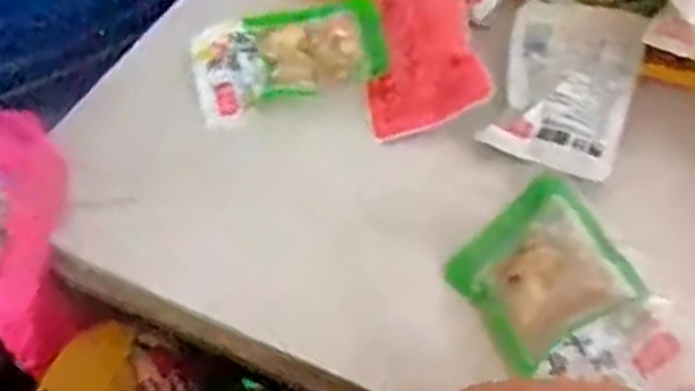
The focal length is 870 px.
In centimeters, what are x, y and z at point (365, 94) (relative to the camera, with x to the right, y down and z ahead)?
(1.1, -6.2, 54.1)

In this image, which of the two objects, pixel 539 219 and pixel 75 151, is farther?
pixel 75 151

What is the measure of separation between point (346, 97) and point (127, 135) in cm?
13.5

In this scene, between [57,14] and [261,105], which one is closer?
[261,105]

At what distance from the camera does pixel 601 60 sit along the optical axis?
531 millimetres

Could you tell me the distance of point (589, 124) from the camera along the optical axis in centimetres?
48.7

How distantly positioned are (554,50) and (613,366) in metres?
0.223

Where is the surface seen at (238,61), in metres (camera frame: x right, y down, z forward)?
(-0.070, -0.085, 0.564)

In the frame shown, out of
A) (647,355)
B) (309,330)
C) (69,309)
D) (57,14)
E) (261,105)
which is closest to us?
(647,355)

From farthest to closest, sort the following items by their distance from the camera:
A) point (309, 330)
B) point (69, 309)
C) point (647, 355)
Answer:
point (69, 309), point (309, 330), point (647, 355)

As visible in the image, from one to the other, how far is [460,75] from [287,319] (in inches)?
7.48

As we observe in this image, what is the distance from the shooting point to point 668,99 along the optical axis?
0.520m

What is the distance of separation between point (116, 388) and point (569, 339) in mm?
238

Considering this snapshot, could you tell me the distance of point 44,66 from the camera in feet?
3.321

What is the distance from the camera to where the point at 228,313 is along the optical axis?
0.449 m

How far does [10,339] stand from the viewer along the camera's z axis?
1.621ft

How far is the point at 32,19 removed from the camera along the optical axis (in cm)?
95.7

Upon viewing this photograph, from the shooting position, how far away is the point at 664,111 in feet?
1.694

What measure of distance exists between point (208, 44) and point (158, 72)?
37mm

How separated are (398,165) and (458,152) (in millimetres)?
37

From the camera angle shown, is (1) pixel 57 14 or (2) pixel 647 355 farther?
(1) pixel 57 14

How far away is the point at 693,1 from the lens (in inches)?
19.85

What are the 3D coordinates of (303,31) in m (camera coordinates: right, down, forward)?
(-0.028, -0.104, 0.560)
